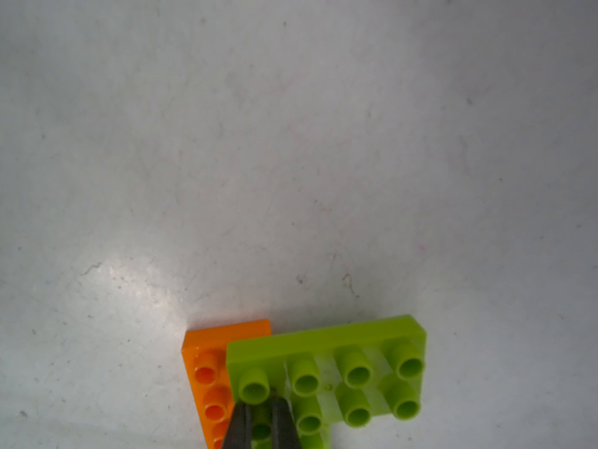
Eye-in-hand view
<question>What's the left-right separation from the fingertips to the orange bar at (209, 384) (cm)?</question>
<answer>left by 2 centimeters</answer>
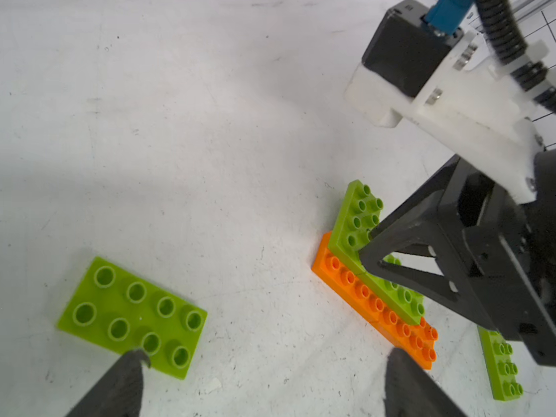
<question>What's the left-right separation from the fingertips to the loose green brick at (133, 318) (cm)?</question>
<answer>left by 5 centimeters</answer>
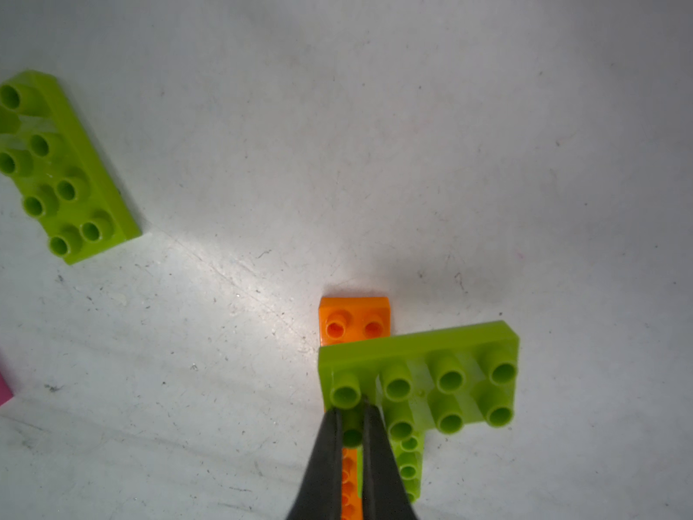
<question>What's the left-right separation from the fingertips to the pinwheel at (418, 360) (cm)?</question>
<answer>right by 2 centimeters</answer>
